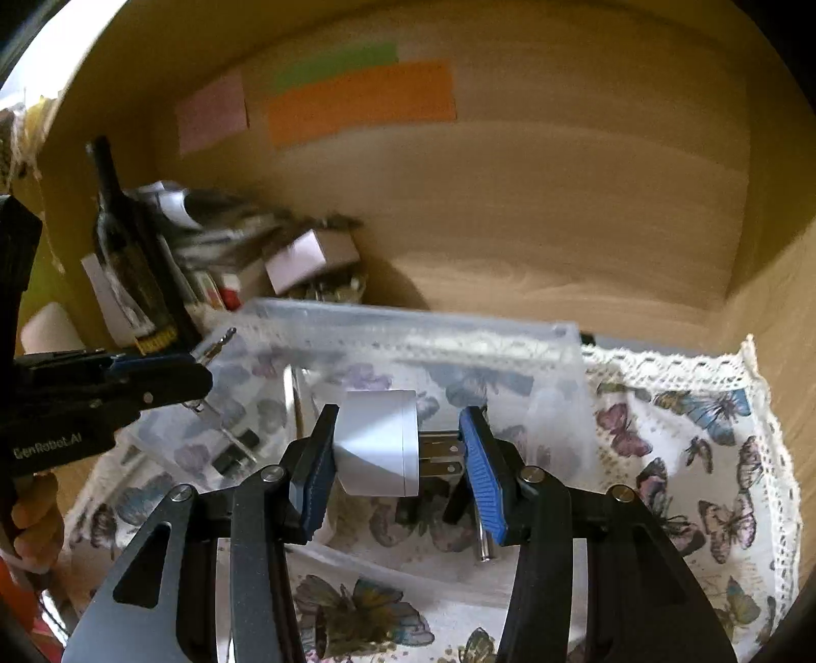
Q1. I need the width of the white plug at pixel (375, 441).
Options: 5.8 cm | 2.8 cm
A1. 2.8 cm

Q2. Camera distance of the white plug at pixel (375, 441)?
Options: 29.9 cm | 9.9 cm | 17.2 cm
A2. 9.9 cm

